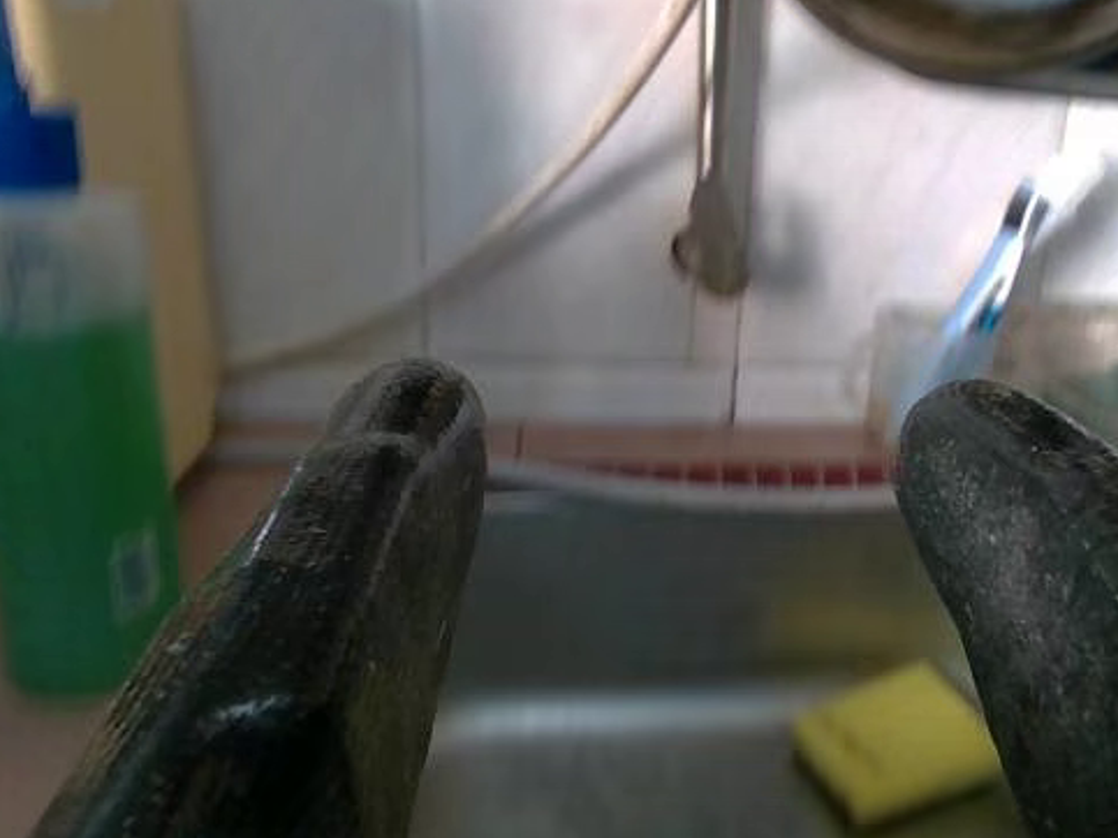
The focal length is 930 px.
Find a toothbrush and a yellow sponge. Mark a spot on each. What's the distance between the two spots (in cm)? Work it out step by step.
Toothbrush: pixel (1047, 197), depth ≈ 48.7 cm
Yellow sponge: pixel (896, 746), depth ≈ 49.2 cm
Offset across the image ≈ 30.2 cm
Depth offset = 49.2 − 48.7 = 0.5 cm
Distance = √(offset across the image² + depth offset²) = √(30.2² + 0.5²) = 30.2 cm
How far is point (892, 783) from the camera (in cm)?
47.5
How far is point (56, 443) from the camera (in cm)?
28.6
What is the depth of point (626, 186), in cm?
54.0
